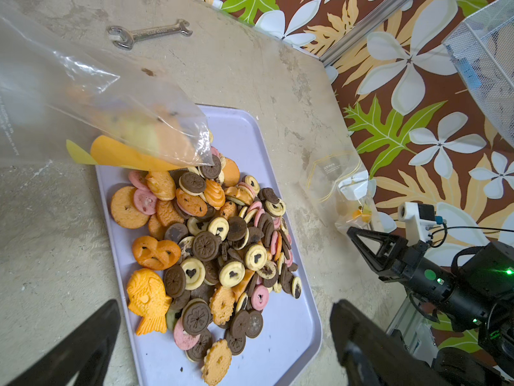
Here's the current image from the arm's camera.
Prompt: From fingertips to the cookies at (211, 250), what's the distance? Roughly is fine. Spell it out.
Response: one hundred forty-four millimetres

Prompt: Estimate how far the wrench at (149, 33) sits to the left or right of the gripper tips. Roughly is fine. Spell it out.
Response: left: one hundred sixteen millimetres

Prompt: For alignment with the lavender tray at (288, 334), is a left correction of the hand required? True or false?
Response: false

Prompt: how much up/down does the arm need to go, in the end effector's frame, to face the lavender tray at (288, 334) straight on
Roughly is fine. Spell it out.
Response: down: two hundred thirty-one millimetres

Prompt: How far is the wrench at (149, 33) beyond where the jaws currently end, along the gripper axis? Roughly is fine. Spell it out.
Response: three hundred twenty-three millimetres

